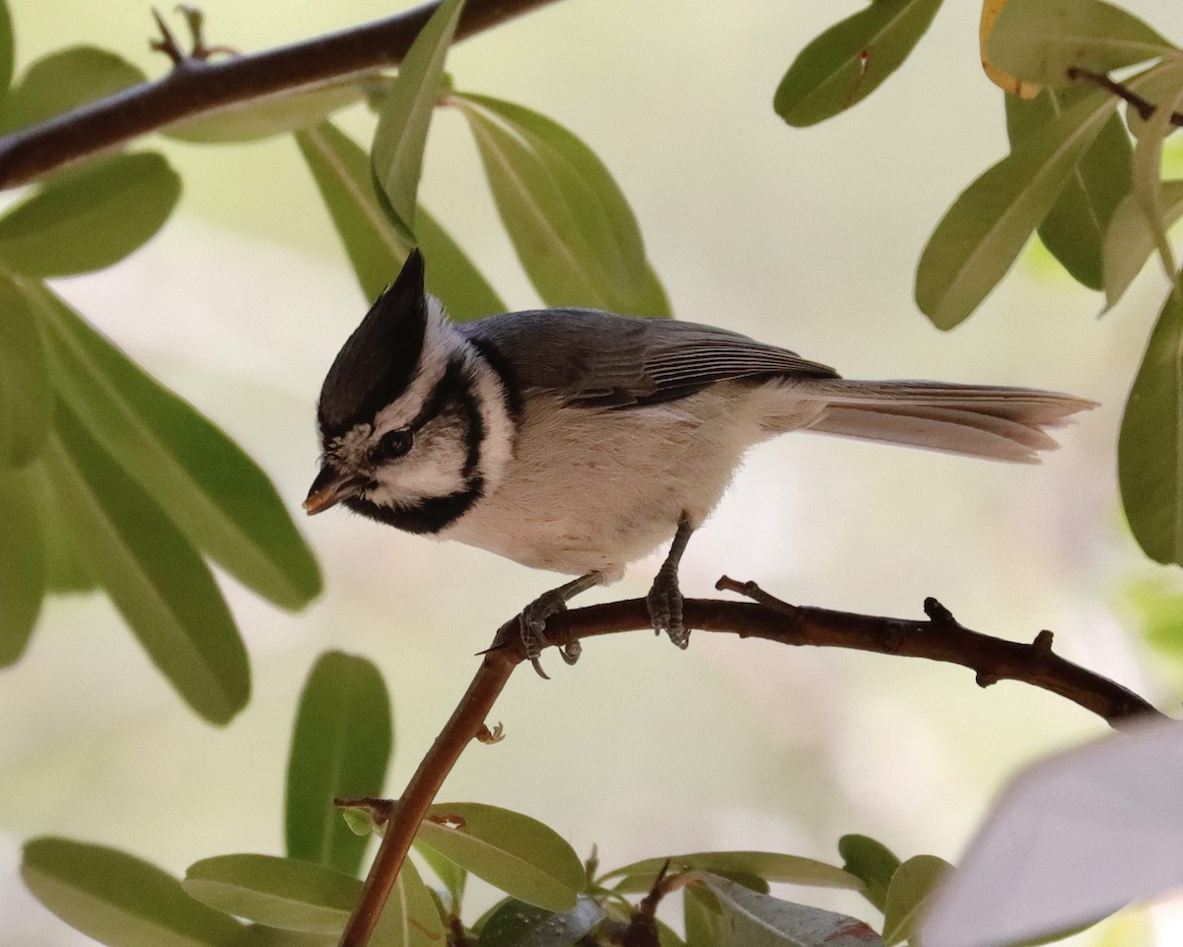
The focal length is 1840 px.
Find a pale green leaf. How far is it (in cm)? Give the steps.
Pixel: (177, 460)
Edges: (24, 286), (313, 597)
Apparent size = sqrt((313 - 24)^2 + (597 - 286)^2) = 425 px
Real size ≈ 6.3 cm
Distance from the camera = focal length * real size / apparent size = 1840 * 6.3 / 425 = 27.3 cm
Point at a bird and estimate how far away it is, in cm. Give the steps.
Pixel: (599, 433)
Edges: (321, 433), (1090, 403)
Apparent size = sqrt((1090 - 321)^2 + (433 - 403)^2) = 770 px
Real size ≈ 11.9 cm
Distance from the camera = focal length * real size / apparent size = 1840 * 11.9 / 770 = 28.4 cm
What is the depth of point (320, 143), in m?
0.282
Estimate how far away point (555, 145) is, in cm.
27.2
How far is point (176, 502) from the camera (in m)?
0.278
